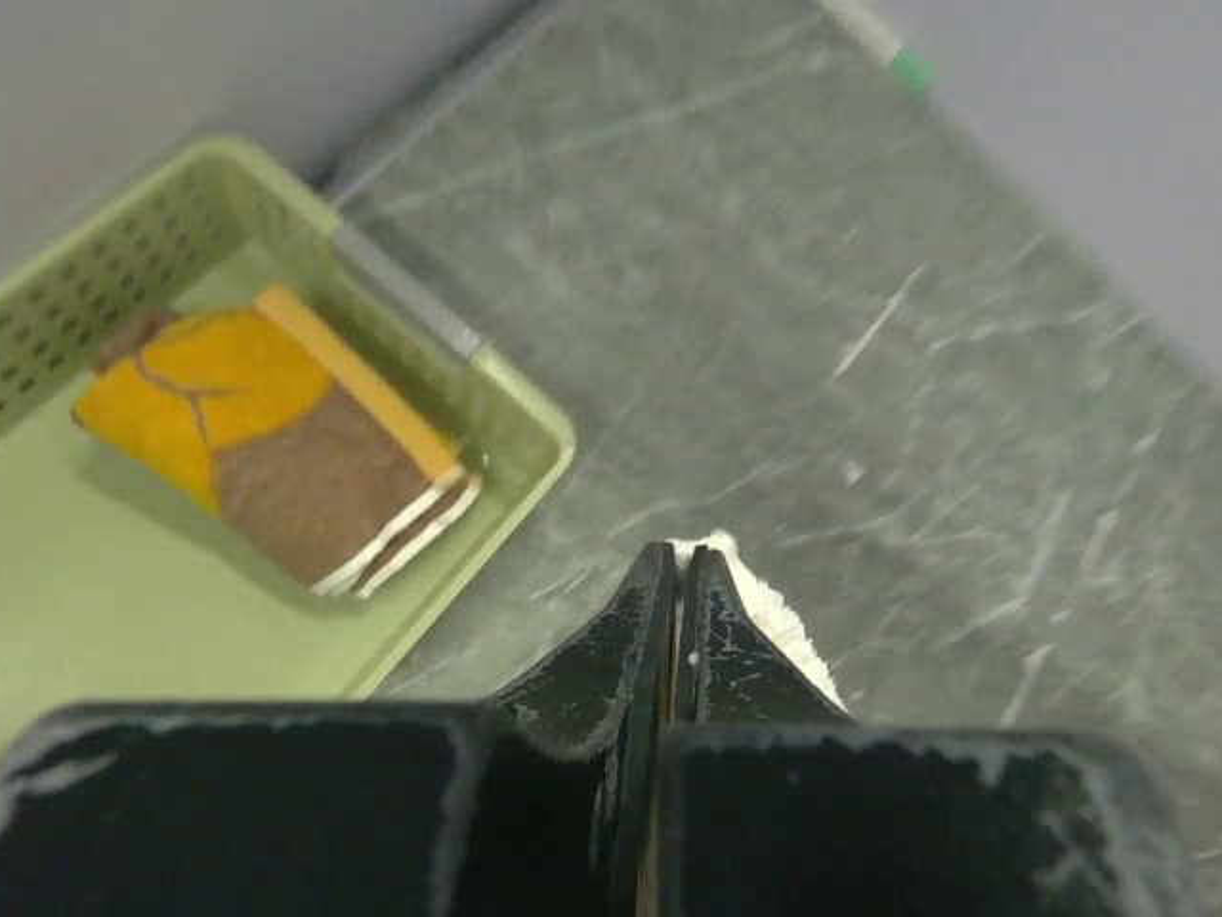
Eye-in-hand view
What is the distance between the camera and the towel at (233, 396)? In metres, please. 0.345 metres
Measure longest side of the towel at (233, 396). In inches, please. 6.2 inches
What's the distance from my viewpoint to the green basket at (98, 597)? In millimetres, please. 370 millimetres
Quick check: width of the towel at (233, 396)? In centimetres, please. 9.1 centimetres
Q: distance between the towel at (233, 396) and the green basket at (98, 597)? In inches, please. 4.7 inches
